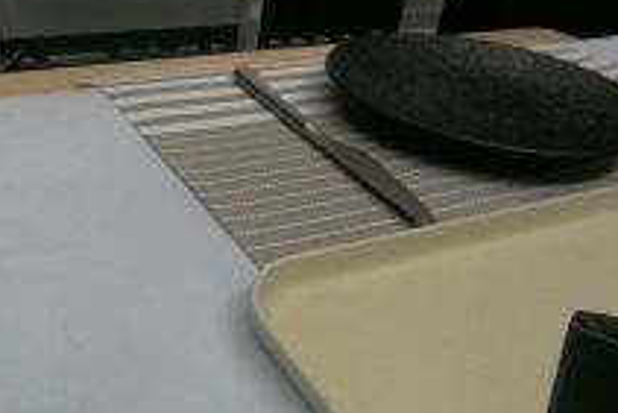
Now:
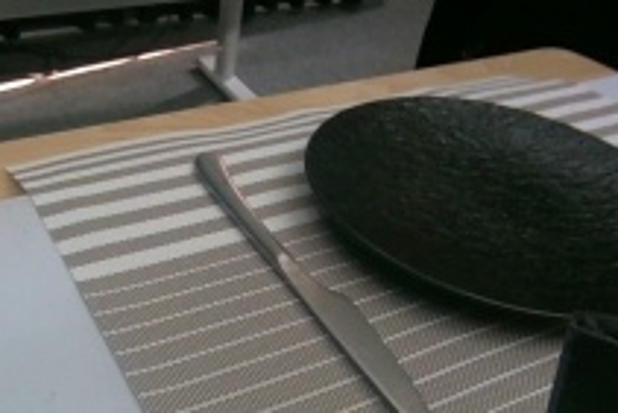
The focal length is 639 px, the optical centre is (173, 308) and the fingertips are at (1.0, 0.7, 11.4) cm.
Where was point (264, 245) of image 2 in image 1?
[294, 118]
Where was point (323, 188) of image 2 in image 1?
[342, 84]
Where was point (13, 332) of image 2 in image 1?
[96, 161]
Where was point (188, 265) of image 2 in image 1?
[233, 130]
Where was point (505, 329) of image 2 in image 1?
[489, 176]
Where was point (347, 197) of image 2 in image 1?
[363, 89]
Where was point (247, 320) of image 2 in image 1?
[282, 161]
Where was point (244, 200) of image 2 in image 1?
[277, 93]
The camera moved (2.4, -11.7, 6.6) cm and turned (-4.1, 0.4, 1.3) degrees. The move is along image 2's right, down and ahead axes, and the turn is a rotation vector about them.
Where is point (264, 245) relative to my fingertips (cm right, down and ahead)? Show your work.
Match in image 1: (294, 118)
Lens distortion: small
Without the rotation = (294, 118) rotated by (4.1, -0.4, -1.3) degrees = (287, 65)
Disparity in y = 65 - 245 = -180 px
Pixels from centre = 65 - 308 = -243 px
Depth = (focal length * move down - pixels from centre * move ahead) / disparity = (639 * (-11.7) - (-243) * 6.6) / (-180) = (-7476.3 - (-1603.8)) / (-180) = -5872.5 / (-180) = 32.6 cm
Right of the camera = (x - centre x) * depth / focal length = (264 - 173) * 32.6 / 639 = 4.6 cm
Down from the camera = (y - centre y) * depth / focal length = (245 - 308) * 32.6 / 639 = -3.2 cm
Offset = (right, down, depth) - fingertips = (4.6, -3.2, 32.6) - (1.0, 0.7, 11.4) = (3.6, -3.9, 21.2) cm
If I closed now, would that point be between the fingertips? no
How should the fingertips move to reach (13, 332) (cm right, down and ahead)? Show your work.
Match in image 1: (96, 161)
Lens distortion: small
Without the rotation = (96, 161) rotated by (4.1, -0.4, -1.3) degrees = (86, 114)
Disparity in y = 114 - 332 = -218 px
Pixels from centre = 114 - 308 = -194 px
Depth = (focal length * move down - pixels from centre * move ahead) / disparity = (639 * (-11.7) - (-194) * 6.6) / (-218) = (-7476.3 - (-1280.4)) / (-218) = -6195.9 / (-218) = 28.4 cm
Right of the camera = (x - centre x) * depth / focal length = (13 - 173) * 28.4 / 639 = -7.1 cm
Down from the camera = (y - centre y) * depth / focal length = (332 - 308) * 28.4 / 639 = 1.1 cm
Offset = (right, down, depth) - fingertips = (-7.1, 1.1, 28.4) - (1.0, 0.7, 11.4) = (-8.1, 0.4, 17.0) cm
If I closed now, would that point be between the fingertips? no
